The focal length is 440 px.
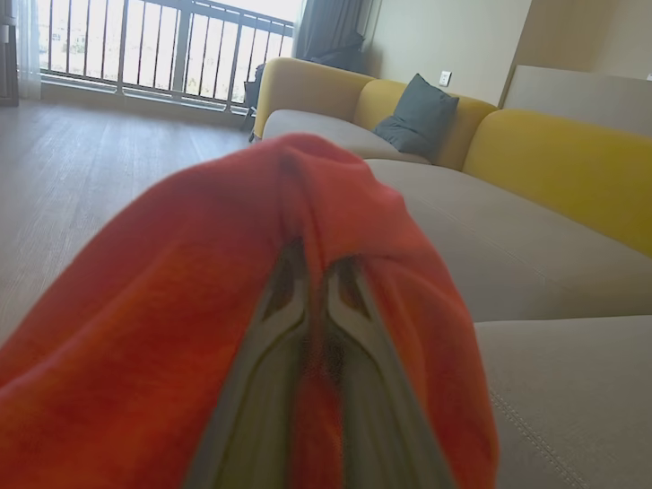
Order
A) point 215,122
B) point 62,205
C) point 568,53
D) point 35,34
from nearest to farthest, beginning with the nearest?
point 62,205 → point 568,53 → point 35,34 → point 215,122

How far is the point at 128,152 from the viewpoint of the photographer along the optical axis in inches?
92.48

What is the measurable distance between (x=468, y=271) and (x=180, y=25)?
3.316 m

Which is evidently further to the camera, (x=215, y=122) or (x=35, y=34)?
(x=215, y=122)

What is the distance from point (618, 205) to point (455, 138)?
0.774 metres

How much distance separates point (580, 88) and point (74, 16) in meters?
3.394

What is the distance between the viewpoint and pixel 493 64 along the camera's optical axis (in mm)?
2271

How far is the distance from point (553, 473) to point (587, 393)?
11.7 cm

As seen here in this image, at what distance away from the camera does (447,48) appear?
2.629 meters

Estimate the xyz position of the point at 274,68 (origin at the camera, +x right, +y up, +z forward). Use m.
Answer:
(-0.336, 1.144, 2.785)

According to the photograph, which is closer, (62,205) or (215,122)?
(62,205)

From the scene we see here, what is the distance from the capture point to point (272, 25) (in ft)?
12.080

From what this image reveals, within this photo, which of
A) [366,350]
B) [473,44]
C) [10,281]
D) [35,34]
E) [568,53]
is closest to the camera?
[366,350]

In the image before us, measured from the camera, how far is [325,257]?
0.301 feet

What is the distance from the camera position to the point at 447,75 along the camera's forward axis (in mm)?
2604

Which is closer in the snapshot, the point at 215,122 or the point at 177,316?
the point at 177,316

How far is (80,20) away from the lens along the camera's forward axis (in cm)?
313.1

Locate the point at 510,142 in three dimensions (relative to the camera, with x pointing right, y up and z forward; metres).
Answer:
(0.740, 0.410, 1.735)

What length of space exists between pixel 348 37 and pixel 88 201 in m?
2.708

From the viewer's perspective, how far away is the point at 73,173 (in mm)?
1871

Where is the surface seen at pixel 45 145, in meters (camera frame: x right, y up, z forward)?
(-1.389, 0.486, 2.133)

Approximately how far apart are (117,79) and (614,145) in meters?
3.412

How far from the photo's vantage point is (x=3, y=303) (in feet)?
3.355
